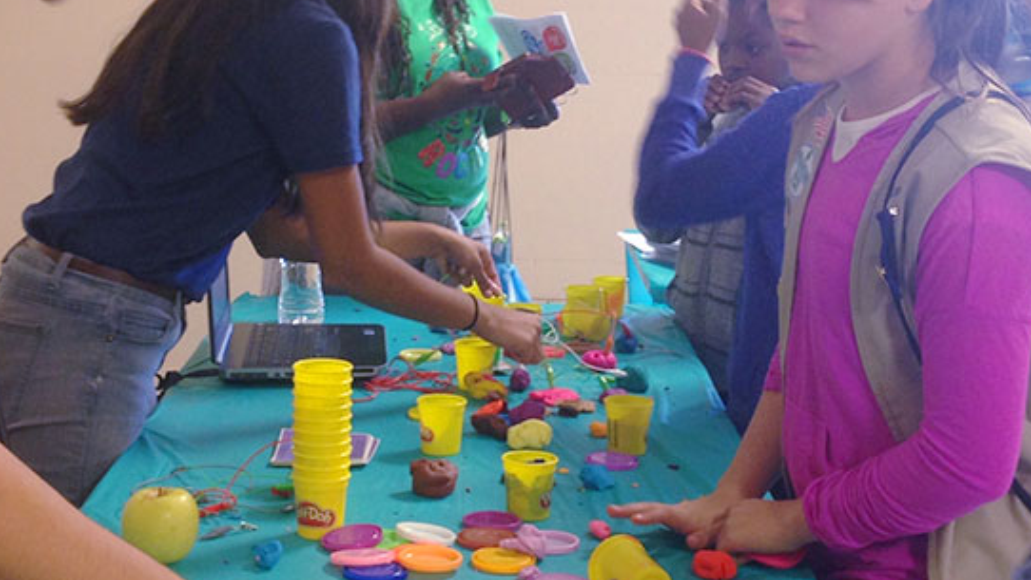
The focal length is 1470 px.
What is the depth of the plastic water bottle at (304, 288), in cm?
291.6
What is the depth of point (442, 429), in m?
1.954
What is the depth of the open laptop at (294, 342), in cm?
252.3
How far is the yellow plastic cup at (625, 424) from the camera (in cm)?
202.7
